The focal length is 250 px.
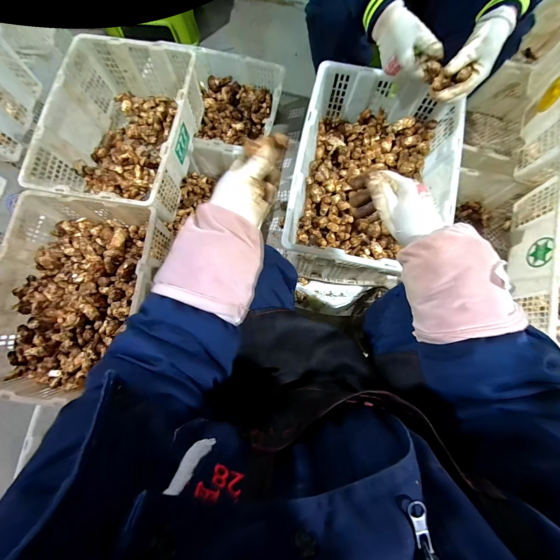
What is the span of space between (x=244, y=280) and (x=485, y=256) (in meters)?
0.28

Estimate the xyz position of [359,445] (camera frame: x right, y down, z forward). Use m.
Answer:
(0.059, 0.123, 0.184)

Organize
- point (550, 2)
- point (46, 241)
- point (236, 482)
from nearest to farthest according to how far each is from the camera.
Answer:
point (236, 482)
point (46, 241)
point (550, 2)

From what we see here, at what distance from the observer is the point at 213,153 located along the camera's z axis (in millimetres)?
843

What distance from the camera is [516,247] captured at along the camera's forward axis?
2.401 feet

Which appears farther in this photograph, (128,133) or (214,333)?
(128,133)

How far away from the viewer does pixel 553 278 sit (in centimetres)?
58.8

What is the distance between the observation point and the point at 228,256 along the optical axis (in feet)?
0.99

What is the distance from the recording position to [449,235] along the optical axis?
11.34 inches

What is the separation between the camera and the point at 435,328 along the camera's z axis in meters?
0.31

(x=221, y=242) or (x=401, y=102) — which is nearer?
(x=221, y=242)

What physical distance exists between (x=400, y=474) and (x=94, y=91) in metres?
1.14

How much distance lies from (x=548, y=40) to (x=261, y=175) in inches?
62.69

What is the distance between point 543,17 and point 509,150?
1.778 feet

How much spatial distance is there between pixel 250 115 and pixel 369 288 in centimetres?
75.3

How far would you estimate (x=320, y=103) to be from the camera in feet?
2.19

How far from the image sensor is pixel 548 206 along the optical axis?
65.9cm

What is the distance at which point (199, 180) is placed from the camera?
0.95m

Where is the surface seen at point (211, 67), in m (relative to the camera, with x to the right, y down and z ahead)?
(-0.255, -0.790, 0.919)

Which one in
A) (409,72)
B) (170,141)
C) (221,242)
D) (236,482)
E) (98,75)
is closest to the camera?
(236,482)

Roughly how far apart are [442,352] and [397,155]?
0.58m

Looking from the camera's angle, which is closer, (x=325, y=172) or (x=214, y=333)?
(x=214, y=333)

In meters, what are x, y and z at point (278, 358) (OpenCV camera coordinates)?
(-0.003, 0.125, 0.397)
